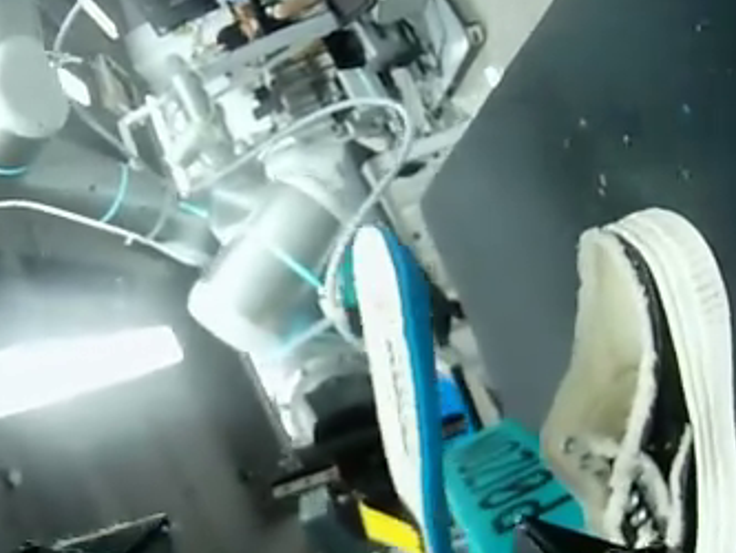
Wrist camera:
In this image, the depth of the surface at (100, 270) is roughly 13 feet.
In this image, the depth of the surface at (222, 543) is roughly 13 feet.
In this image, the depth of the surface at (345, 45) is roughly 8 feet.
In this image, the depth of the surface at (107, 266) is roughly 13 feet.
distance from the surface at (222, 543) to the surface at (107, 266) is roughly 10 feet
